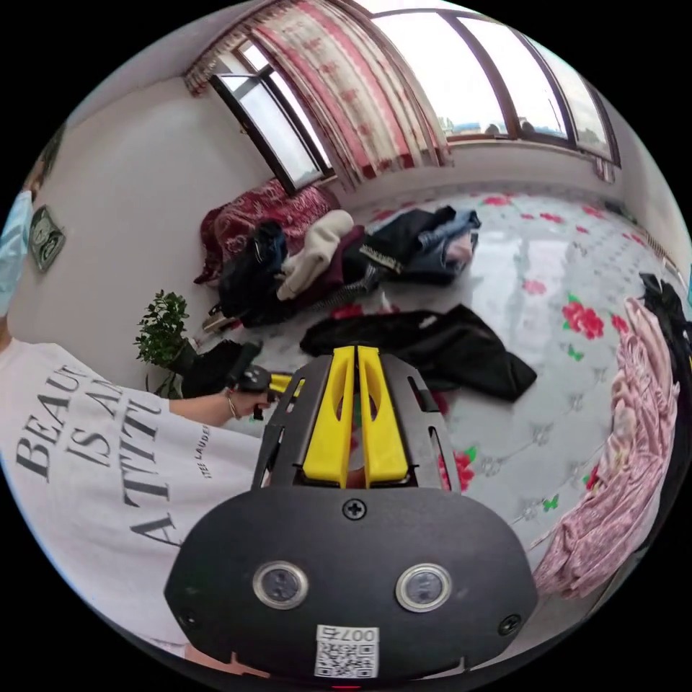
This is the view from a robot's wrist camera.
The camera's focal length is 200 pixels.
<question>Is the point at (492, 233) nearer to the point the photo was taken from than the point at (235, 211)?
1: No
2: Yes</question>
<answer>2</answer>
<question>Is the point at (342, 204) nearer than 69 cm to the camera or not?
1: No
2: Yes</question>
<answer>1</answer>
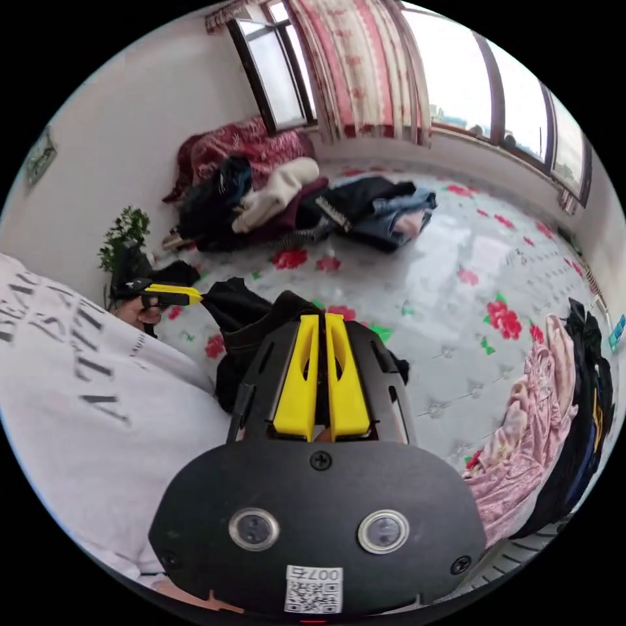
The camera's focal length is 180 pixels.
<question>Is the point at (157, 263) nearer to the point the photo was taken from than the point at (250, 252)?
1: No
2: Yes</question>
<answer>1</answer>
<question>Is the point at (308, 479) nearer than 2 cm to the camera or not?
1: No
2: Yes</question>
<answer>1</answer>
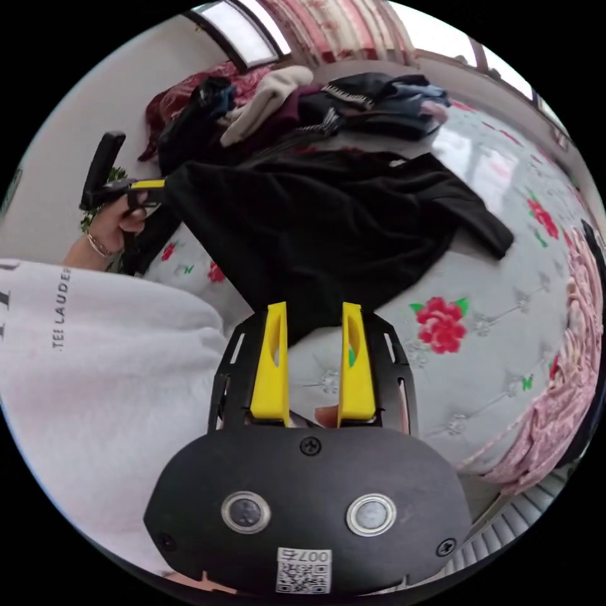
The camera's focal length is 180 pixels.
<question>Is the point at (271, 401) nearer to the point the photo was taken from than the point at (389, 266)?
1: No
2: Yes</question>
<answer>2</answer>
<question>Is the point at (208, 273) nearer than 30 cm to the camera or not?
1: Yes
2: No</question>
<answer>2</answer>
